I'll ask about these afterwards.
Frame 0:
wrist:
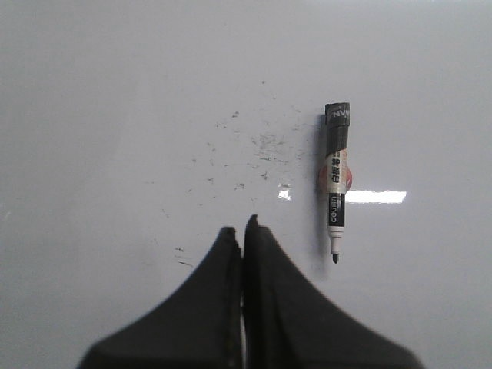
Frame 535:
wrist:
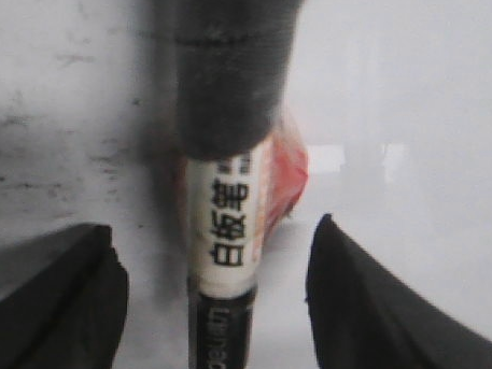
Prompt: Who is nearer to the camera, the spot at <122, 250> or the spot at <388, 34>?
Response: the spot at <388, 34>

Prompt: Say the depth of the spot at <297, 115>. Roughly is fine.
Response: roughly 5 inches

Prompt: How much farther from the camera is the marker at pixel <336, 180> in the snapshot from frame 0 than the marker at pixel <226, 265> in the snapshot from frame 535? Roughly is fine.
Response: 8 inches

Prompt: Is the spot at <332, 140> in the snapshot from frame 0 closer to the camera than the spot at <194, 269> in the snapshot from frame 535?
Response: nope

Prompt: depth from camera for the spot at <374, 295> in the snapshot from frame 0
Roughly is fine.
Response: roughly 14 inches

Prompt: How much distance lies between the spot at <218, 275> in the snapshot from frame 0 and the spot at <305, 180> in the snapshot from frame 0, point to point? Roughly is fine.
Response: roughly 11 inches

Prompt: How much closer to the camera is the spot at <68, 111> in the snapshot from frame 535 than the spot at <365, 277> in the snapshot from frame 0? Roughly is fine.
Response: 9 inches

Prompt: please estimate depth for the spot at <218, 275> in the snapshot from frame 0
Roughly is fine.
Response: roughly 3 inches

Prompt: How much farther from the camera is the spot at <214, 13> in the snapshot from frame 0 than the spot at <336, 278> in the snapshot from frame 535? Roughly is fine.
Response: 11 inches

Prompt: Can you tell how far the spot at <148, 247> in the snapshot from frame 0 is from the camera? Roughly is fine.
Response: roughly 14 inches

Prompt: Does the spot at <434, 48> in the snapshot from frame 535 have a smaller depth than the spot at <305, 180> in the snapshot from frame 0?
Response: yep

